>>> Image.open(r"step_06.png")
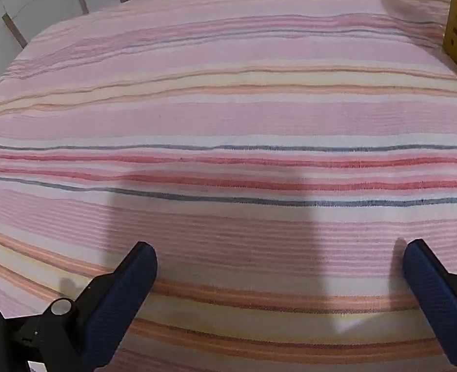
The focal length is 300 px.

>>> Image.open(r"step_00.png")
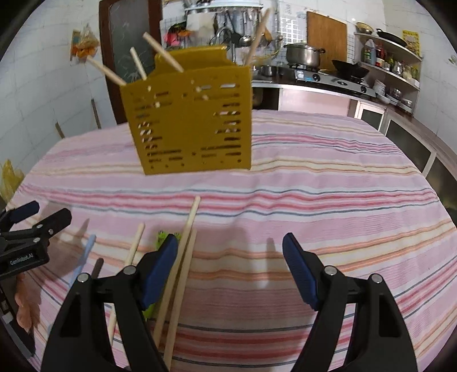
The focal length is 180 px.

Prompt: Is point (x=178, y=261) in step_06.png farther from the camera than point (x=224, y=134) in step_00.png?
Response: No.

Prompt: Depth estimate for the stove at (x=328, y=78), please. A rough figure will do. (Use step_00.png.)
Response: 831 millimeters.

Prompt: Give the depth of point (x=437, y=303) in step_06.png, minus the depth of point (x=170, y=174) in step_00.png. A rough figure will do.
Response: -159 millimeters.

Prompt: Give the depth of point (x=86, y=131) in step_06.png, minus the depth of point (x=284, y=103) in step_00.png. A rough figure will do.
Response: -725 millimeters.

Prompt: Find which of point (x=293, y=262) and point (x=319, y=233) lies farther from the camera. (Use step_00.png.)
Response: Point (x=319, y=233).

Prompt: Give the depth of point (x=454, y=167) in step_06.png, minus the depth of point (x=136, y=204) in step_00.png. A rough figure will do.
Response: -71 millimeters.

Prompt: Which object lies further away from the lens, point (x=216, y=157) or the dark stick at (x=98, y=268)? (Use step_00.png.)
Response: Point (x=216, y=157).

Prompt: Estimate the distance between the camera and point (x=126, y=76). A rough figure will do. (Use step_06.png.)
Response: 222 millimeters.

